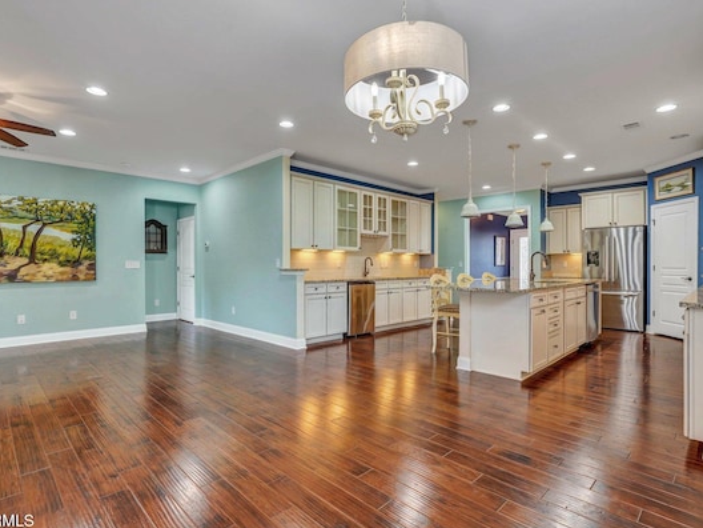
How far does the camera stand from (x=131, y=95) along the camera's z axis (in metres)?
3.48

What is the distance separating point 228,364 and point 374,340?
2222mm

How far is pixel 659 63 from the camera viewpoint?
2.89 meters

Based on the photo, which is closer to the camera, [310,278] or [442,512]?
[442,512]

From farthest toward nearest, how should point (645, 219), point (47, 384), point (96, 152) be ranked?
point (645, 219)
point (96, 152)
point (47, 384)

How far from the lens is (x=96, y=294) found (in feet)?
19.8

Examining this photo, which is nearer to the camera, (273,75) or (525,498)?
(525,498)

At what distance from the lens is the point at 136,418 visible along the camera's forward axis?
9.44 ft

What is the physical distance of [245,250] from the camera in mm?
6035

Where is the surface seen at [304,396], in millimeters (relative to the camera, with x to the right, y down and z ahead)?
(-405, 1136, 3322)

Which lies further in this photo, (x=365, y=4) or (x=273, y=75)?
(x=273, y=75)

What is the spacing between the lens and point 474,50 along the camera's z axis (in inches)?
107

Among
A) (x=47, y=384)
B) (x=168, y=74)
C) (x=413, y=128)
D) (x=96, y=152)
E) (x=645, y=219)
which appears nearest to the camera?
(x=413, y=128)

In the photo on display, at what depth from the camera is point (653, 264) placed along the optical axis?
604cm

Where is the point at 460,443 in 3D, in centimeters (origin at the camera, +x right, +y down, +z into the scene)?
(69, 113, 244)

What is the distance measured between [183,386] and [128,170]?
4.22 m

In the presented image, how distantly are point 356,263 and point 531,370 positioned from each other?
393 centimetres

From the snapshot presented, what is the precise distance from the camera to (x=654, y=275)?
19.7 feet

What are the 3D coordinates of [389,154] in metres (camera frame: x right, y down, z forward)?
(0.53, -1.53, 5.36)

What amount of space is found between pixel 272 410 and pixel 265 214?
322 centimetres

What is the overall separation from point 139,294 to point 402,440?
559 centimetres

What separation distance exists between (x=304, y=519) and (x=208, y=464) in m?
0.77

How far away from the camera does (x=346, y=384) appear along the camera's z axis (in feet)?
12.0
